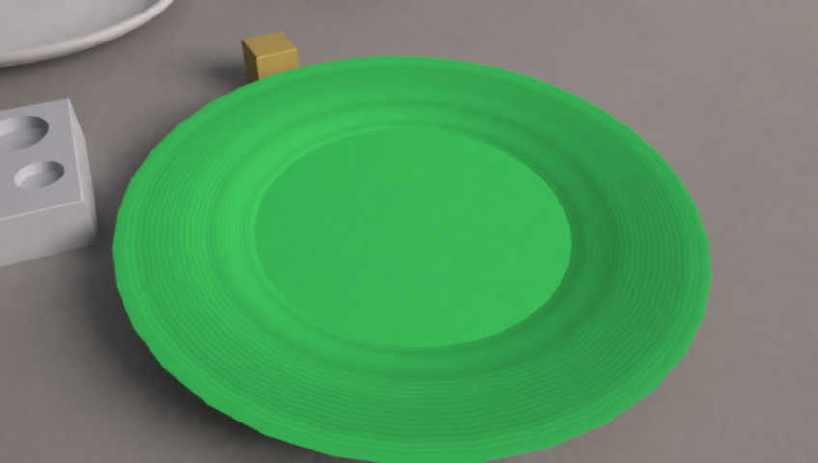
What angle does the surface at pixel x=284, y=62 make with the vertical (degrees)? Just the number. 0
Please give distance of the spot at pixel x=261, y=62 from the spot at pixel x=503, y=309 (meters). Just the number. 0.181
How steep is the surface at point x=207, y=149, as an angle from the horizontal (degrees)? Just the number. 15
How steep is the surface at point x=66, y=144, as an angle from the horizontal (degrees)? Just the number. 0
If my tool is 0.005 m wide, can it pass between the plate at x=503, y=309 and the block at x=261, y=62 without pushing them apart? yes
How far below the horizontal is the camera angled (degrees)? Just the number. 44
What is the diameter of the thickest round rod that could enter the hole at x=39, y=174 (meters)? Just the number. 0.018
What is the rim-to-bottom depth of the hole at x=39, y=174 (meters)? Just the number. 0.005
